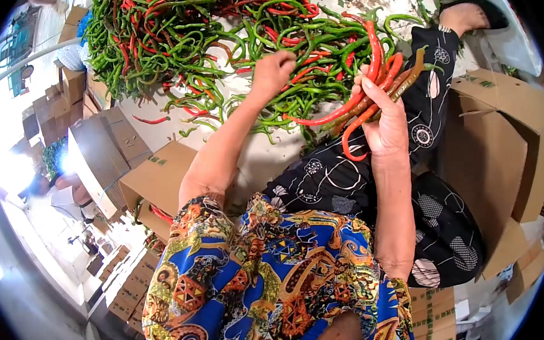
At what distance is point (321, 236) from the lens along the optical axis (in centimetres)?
24.4

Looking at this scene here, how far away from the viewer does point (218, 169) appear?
0.327 meters

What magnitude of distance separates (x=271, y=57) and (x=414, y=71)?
26.2 centimetres

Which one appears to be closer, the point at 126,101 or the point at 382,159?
the point at 382,159

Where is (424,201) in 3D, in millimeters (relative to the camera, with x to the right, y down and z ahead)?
(325, 65, 319)

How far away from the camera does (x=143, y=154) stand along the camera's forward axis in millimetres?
800

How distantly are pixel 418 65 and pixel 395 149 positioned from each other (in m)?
0.149

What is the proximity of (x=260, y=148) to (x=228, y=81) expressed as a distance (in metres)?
0.255

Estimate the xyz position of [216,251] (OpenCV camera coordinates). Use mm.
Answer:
(-59, 88, 191)

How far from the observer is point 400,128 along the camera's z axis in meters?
0.215

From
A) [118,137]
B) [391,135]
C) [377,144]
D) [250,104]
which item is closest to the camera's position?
[391,135]

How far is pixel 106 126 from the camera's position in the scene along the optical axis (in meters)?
0.713

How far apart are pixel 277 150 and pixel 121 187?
586 mm

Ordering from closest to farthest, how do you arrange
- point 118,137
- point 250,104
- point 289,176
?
point 250,104 < point 289,176 < point 118,137

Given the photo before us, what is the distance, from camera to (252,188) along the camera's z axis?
0.782 m

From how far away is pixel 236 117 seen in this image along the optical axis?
33.1 centimetres

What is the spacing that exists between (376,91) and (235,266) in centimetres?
27.6

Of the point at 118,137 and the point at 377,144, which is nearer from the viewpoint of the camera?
the point at 377,144

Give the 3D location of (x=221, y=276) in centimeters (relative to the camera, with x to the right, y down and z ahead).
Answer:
(-5.1, 10.9, 17.4)

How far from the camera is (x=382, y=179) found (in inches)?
10.29

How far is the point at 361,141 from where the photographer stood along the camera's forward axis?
303 millimetres

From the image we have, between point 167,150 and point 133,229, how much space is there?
154.6 centimetres

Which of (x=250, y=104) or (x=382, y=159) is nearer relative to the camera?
(x=382, y=159)
